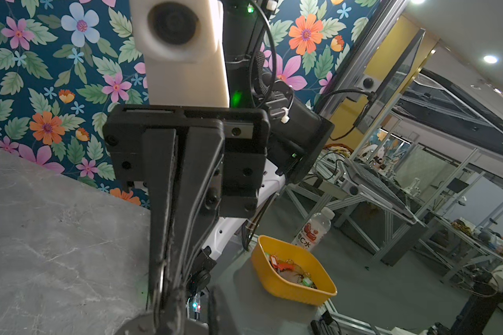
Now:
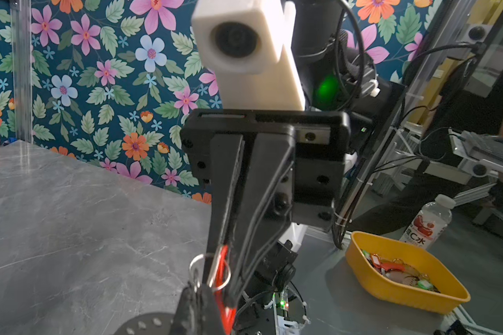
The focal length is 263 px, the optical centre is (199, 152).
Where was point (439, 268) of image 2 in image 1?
[318, 267]
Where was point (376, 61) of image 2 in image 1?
[296, 87]
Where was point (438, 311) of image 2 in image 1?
[315, 303]
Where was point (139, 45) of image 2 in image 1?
[68, 12]
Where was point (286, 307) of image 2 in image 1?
[198, 310]
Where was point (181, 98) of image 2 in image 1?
[111, 84]
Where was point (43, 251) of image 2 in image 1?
out of view
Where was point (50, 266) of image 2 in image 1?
out of view
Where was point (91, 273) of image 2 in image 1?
out of view
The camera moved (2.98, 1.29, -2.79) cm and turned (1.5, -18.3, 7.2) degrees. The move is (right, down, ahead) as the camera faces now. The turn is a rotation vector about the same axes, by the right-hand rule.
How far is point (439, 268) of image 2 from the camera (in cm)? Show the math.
Match in image 1: (318, 267)
Lens distortion: small, but non-square pixels can throw off triangulation
Estimated depth ≈ 67.4 cm
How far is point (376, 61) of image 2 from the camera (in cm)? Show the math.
Match in image 1: (296, 87)
Lens distortion: small, but non-square pixels can throw off triangulation
Estimated depth ≈ 62.1 cm
